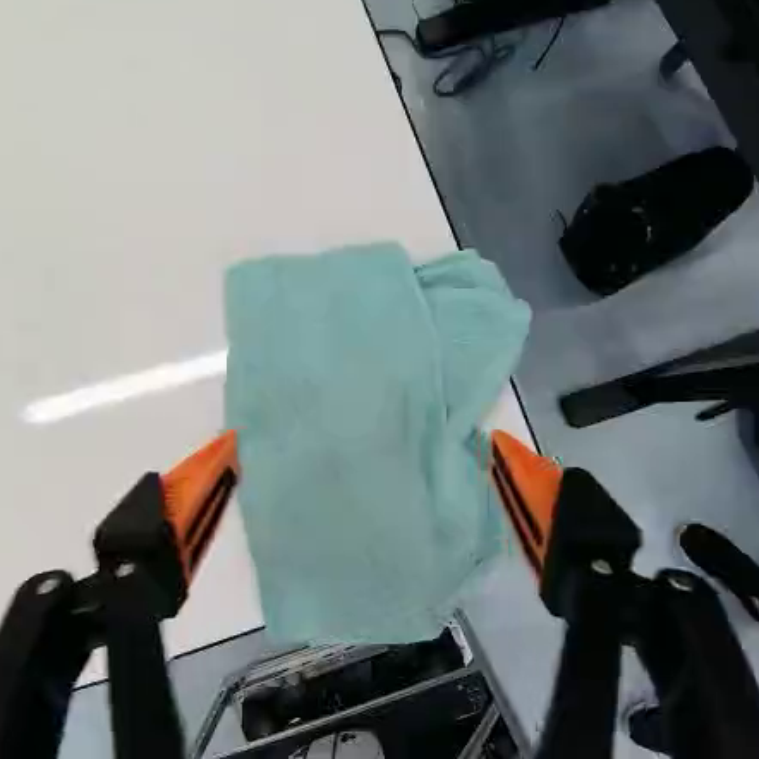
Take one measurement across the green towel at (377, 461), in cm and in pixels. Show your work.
True span ≈ 24.3 cm
Endpoints: (377, 244), (377, 641)
Span in pixels = 641 - 244 = 397 px
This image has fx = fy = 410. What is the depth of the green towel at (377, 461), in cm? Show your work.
Depth = focal length × true span / span in pixels = 410 × 24.3 / 397 = 25.1 cm
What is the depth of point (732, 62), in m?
0.45
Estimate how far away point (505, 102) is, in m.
1.16
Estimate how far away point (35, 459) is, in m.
0.28
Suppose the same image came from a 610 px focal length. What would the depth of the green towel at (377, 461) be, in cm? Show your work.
Depth = focal length × true span / span in pixels = 610 × 24.3 / 397 = 37.3 cm
